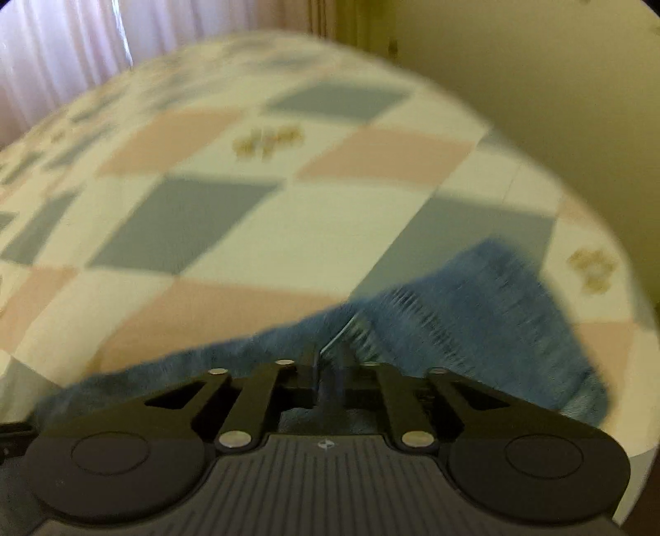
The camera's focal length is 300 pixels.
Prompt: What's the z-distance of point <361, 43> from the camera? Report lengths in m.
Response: 1.56 metres.

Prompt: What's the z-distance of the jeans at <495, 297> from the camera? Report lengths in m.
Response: 0.14 metres.

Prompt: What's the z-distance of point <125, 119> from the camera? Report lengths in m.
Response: 0.44 metres.

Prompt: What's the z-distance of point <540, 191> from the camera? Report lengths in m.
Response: 0.26 metres.

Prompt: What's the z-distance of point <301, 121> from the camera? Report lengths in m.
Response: 0.33 metres.

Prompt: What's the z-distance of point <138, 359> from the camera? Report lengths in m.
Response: 0.19 metres.

